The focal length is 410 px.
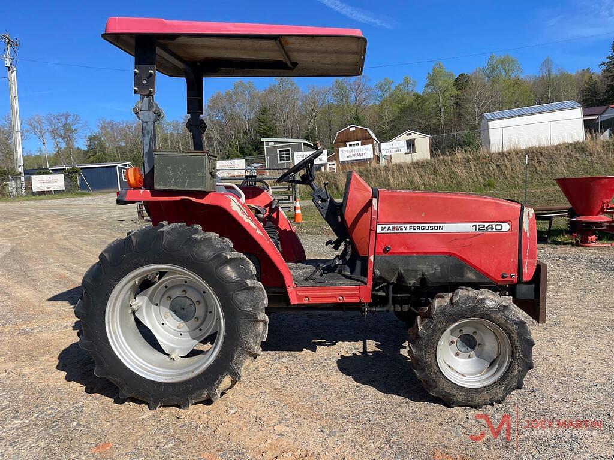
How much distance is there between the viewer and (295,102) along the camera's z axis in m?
66.8

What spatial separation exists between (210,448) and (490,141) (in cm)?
2893

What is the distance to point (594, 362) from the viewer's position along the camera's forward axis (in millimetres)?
3266

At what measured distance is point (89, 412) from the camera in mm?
2670

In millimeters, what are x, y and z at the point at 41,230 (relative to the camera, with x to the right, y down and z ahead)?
(-7509, 8, 11703)

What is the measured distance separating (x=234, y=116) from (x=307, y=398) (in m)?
61.4

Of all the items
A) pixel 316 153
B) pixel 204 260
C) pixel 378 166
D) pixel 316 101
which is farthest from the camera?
pixel 316 101

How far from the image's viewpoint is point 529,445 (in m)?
2.30

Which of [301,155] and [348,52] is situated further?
[301,155]

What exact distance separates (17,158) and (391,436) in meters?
39.0

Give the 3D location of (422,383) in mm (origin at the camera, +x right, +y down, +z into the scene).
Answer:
(748, 993, 2686)

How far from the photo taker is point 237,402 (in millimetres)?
2779

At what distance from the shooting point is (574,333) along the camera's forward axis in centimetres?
384

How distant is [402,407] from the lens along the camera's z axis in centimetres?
269

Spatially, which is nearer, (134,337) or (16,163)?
(134,337)

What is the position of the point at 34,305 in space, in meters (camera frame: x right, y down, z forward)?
(-3.30, 0.92, 5.02)

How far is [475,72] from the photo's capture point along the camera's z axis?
201 feet

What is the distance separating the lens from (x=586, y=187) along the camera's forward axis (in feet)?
24.7

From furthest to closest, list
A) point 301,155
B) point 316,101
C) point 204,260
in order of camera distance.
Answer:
point 316,101 → point 301,155 → point 204,260

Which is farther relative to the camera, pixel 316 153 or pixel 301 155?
pixel 301 155

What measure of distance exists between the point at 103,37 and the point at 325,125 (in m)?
66.9

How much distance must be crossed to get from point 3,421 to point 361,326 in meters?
2.92

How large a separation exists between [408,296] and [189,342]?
66.4 inches
